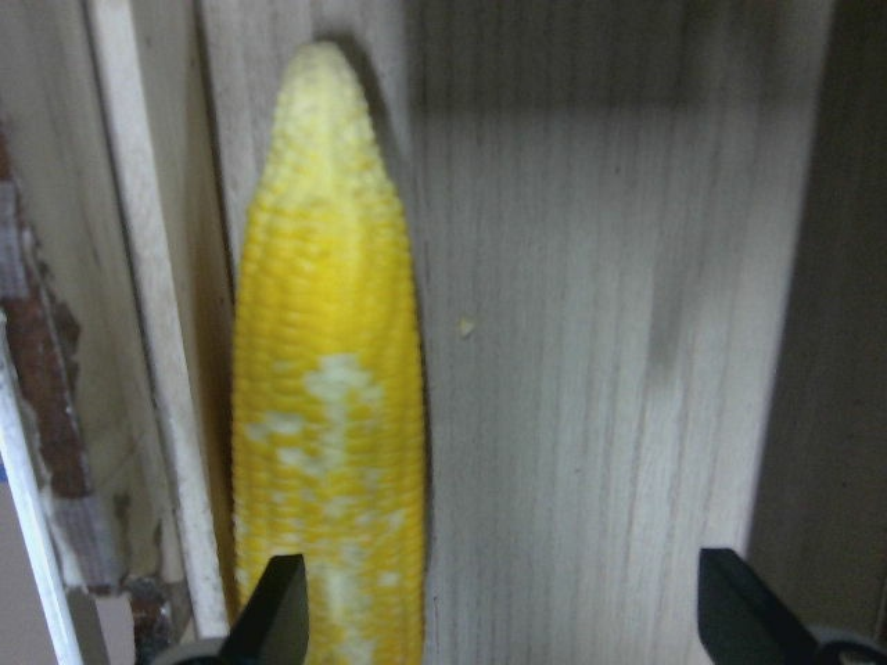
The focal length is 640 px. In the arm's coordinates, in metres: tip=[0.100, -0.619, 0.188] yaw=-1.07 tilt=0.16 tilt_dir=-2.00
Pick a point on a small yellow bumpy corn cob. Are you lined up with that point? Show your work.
Small yellow bumpy corn cob: pixel (327, 367)
Spot straight below the gripper: (466, 458)
Error right in the image ≈ -0.043 m
Error up in the image ≈ 0.041 m
Image right, in the arm's axes = (cos(yaw), sin(yaw)) = (cos(-1.07), sin(-1.07)) = (0.480, -0.877)
Image up, in the arm's axes = (-sin(yaw), cos(yaw)) = (0.877, 0.480)
Move = error right * image right + error up * image up = -0.043 * (0.480, -0.877) + 0.041 * (0.877, 0.480) = (0.015, 0.057) m
New position = tip + move = (0.100, -0.619) + (0.015, 0.057) = (0.115, -0.562) m
Length of the move = sqrt(0.015^2 + 0.057^2) = 0.059 m
Lined up (within 0.02 m)? 0.059 >= 0.02, so no
